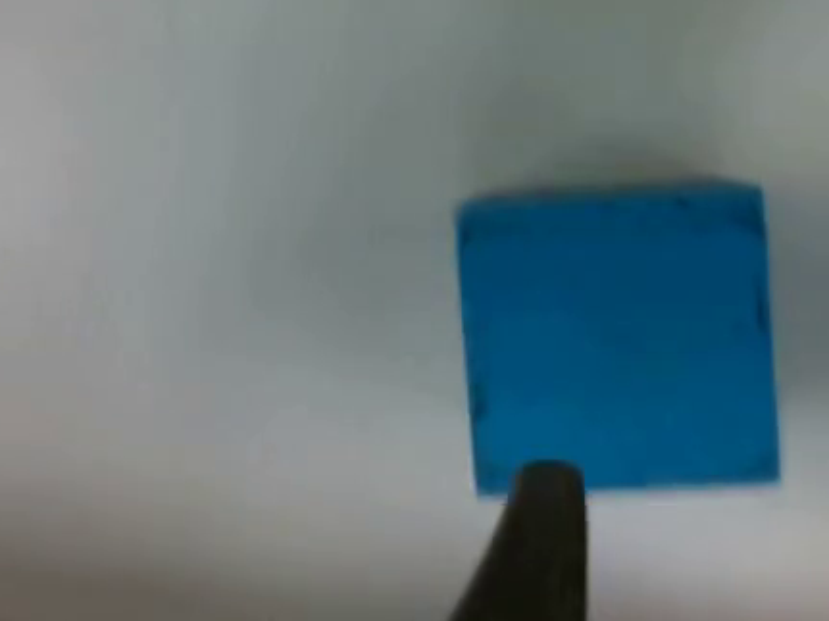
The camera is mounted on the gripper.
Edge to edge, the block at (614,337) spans 5.1 centimeters.
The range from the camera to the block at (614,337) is 19.5 centimeters.
